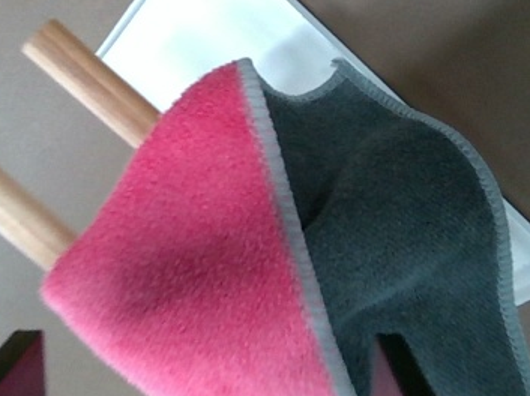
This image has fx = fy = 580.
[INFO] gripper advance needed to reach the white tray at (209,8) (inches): 4.6
